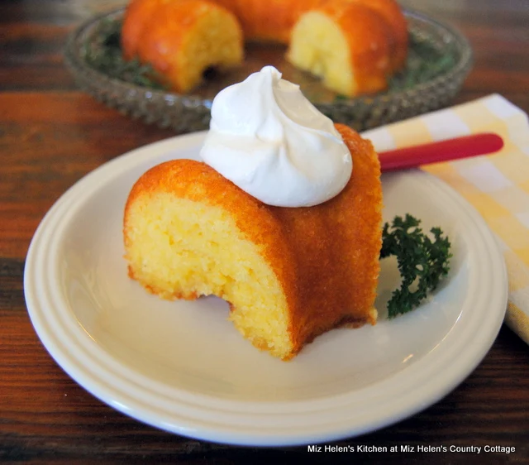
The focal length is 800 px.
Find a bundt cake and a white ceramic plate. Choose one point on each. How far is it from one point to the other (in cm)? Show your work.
Bundt cake: at (259, 249), depth ~ 28.5 cm
White ceramic plate: at (216, 358), depth ~ 29.4 cm
Difference across the image ~ 4.3 cm
Depth difference = 29.4 - 28.5 = 0.9 cm
Total distance = sqrt(difference across the image**2 + depth difference**2) = sqrt(4.3**2 + 0.9**2) = 4.4 cm
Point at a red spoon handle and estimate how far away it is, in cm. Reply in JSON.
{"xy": [440, 151], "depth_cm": 37.0}
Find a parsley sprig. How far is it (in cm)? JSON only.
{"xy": [414, 261], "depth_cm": 31.4}
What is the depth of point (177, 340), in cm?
30.0
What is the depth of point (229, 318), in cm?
31.0
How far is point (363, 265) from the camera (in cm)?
30.7
